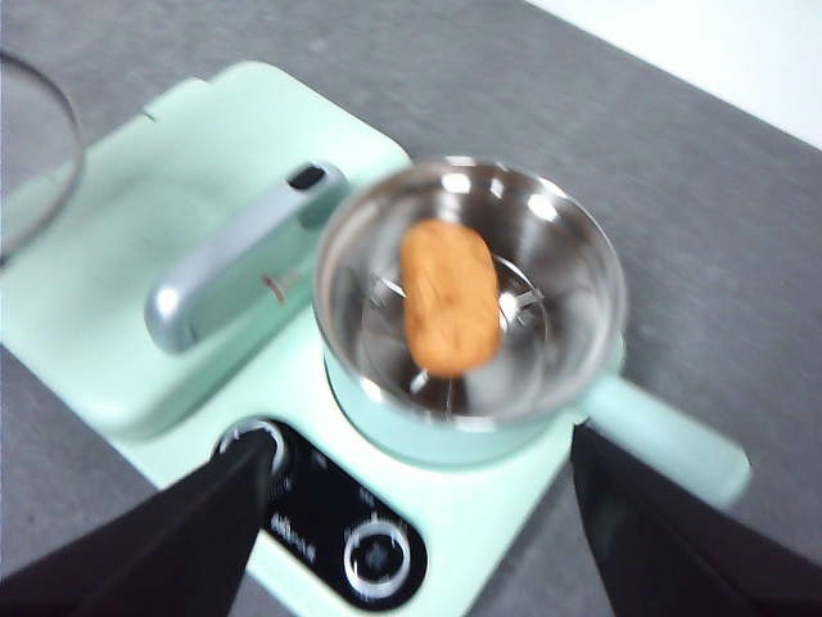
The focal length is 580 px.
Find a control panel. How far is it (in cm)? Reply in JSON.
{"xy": [341, 532], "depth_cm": 31.1}
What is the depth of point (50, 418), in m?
0.39
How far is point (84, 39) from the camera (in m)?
0.58
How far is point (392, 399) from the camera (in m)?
0.26
